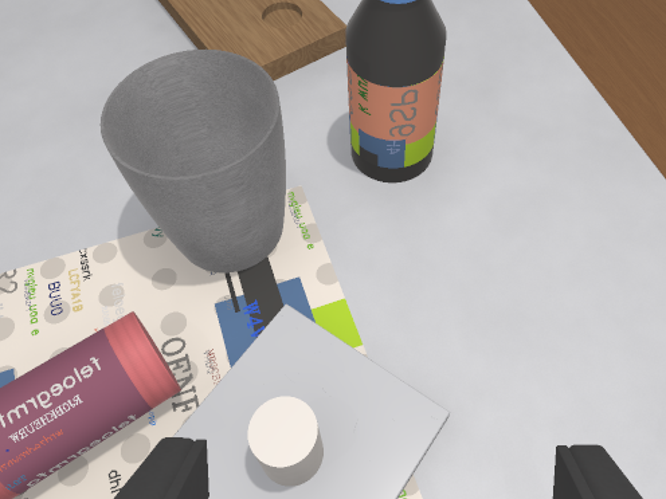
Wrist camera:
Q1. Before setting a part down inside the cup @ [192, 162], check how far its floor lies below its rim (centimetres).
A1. 9.8 cm

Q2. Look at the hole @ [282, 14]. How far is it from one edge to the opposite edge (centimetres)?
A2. 3.0 cm

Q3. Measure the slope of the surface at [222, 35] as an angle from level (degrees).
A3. 0°

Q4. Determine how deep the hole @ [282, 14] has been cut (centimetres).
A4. 0.6 cm

